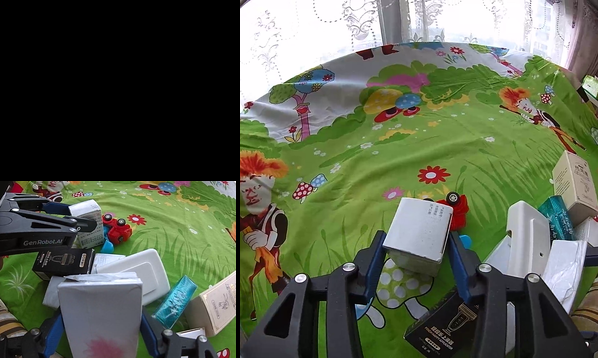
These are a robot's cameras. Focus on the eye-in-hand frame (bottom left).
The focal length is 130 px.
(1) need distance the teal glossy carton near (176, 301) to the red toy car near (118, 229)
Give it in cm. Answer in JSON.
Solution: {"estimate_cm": 13.2}
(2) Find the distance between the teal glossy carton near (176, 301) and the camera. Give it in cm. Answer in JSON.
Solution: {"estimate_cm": 12.3}
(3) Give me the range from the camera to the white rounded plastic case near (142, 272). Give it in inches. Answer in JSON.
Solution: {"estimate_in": 5.5}
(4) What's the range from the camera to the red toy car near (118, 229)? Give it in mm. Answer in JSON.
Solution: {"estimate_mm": 187}
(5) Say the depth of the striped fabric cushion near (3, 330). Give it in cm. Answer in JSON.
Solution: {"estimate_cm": 11.7}
